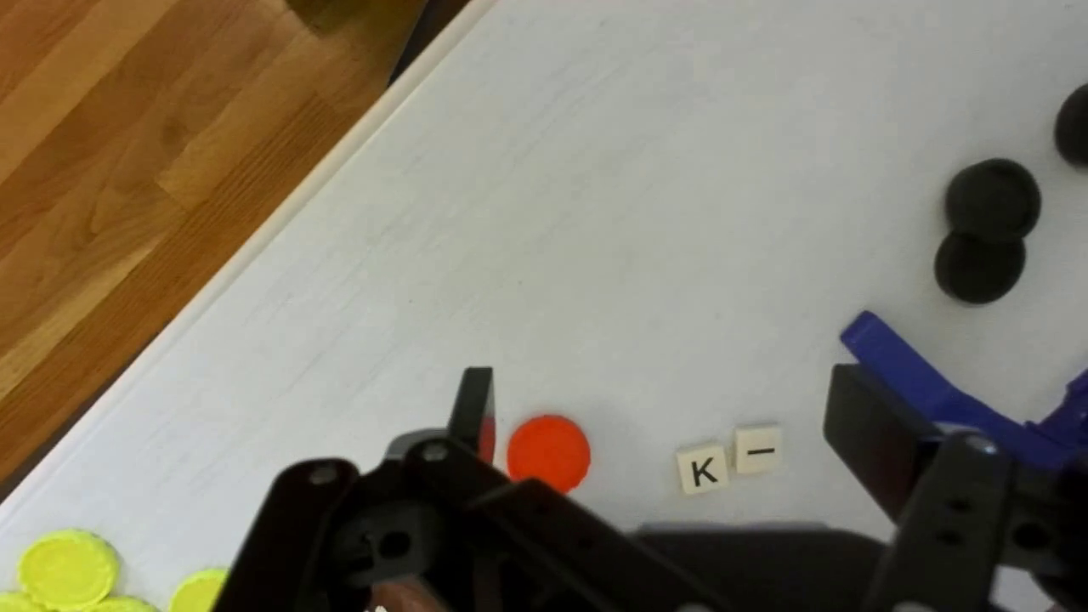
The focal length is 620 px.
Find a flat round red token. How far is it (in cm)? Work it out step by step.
Position in the image: (549, 452)
Endpoints: (508, 439), (590, 461)
Apparent size = √((590 - 508)² + (461 - 439)²) = 85 px
Real size ≈ 3.3 cm
Depth = focal length · real size / apparent size = 620 · 3.3 / 85 = 24.1 cm
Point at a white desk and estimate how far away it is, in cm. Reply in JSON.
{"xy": [646, 213], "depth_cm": 22.0}
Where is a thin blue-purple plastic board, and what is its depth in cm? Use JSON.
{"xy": [922, 381], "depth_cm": 22.7}
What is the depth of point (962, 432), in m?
0.123
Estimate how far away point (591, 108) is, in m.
0.209
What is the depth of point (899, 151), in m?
0.224
